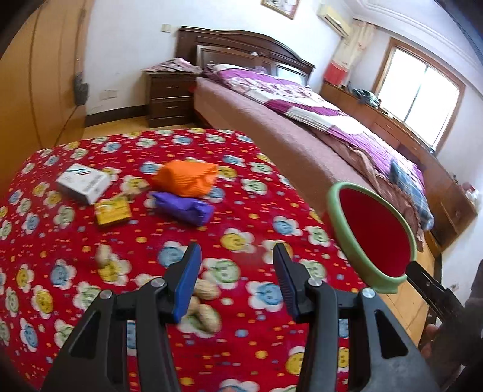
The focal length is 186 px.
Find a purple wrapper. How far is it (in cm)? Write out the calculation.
Position in the image: (184, 207)
Edges: (176, 218), (183, 197)
Size in pixels = sqrt((183 - 176)^2 + (218 - 197)^2) = 22 px
Actual size: about 2.6 cm
Depth = focal length * actual size / size in pixels = 186 * 2.6 / 22 = 22.0 cm
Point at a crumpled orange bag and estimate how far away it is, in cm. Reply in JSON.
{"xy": [184, 178], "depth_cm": 21.9}
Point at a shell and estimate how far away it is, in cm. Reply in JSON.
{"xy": [204, 308], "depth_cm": 14.3}
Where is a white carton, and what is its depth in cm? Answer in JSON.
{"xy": [82, 182], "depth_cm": 18.9}
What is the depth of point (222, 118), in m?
1.18
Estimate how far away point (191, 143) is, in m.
0.35
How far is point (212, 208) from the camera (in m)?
0.22
